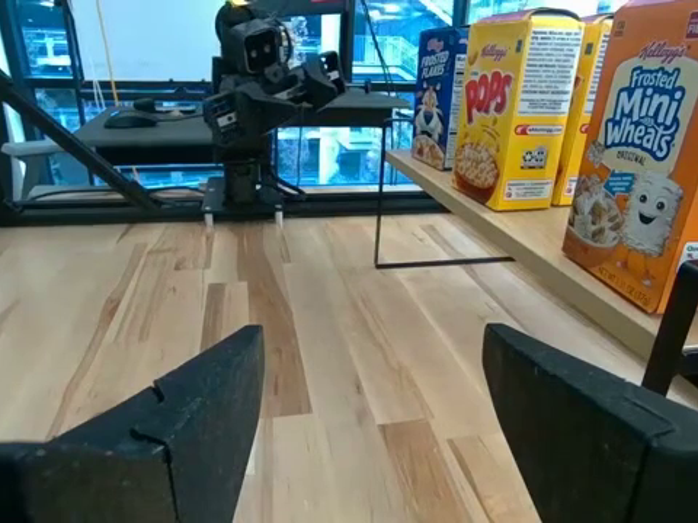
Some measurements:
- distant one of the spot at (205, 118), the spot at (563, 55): The spot at (205, 118).
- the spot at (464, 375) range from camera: 0.40 meters.
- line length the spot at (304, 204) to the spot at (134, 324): 0.39 meters.
